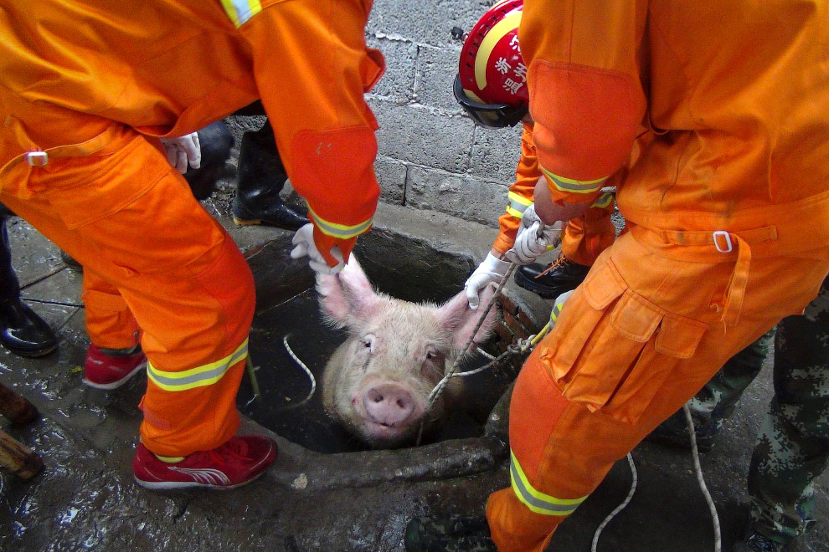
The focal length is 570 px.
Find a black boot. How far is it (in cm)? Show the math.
Pixel: (263, 185)
Opposite edges: (251, 132), (273, 226)
Span in the image = √((273 − 251)² + (226 − 132)²) = 97 px
Physical span ≈ 27.5 cm
Distance = focal length × physical span ÷ span in the image = 570 × 27.5 ÷ 97 = 161.6 cm
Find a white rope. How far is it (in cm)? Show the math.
Pixel: (306, 371)
Opposite edges: (290, 334), (306, 401)
Span in the image = √((306 − 290)² + (401 − 334)²) = 69 px
Physical span ≈ 18.4 cm
Distance = focal length × physical span ÷ span in the image = 570 × 18.4 ÷ 69 = 152.0 cm
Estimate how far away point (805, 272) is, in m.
0.713
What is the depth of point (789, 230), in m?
0.684
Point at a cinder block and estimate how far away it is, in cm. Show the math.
Pixel: (456, 195)
Opposite edges: (406, 182), (503, 207)
Span in the image = √((503 − 406)² + (207 − 182)²) = 100 px
Physical span ≈ 34.6 cm
Distance = focal length × physical span ÷ span in the image = 570 × 34.6 ÷ 100 = 197.2 cm
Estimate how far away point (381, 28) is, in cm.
181.4
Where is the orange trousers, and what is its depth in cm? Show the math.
Pixel: (589, 234)
Opposite edges: (569, 259), (613, 201)
Span in the image = √((613 − 569)² + (259 − 201)²) = 73 px
Physical span ≈ 18.0 cm
Distance = focal length × physical span ÷ span in the image = 570 × 18.0 ÷ 73 = 140.5 cm
